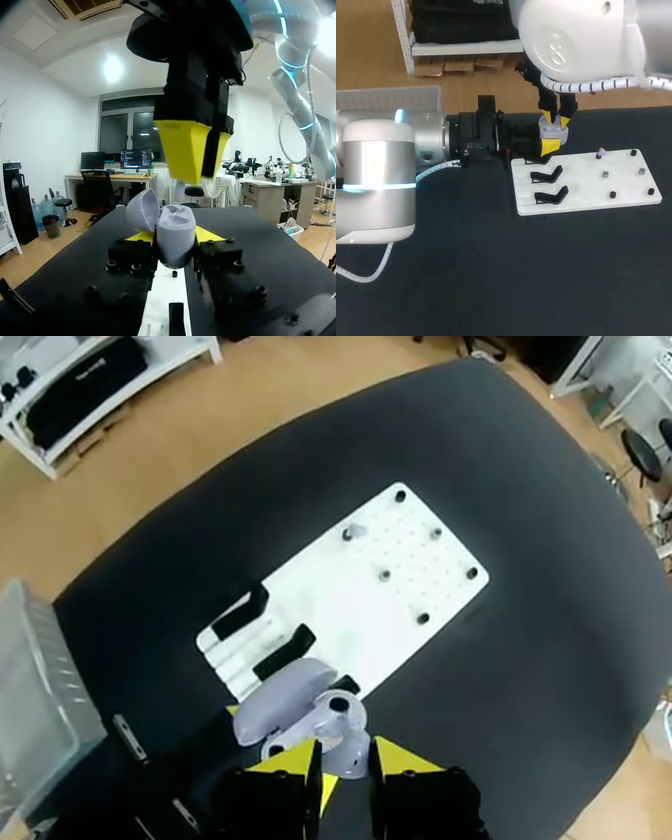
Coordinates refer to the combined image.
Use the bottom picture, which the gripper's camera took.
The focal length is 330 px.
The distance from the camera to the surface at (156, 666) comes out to 32.3 cm.
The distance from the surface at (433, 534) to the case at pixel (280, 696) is 28.8 cm.
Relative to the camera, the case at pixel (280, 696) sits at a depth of 12.1 cm.
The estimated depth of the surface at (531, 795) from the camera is 28.6 cm.
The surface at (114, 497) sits 124.9 cm from the camera.
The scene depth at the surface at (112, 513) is 122.5 cm.
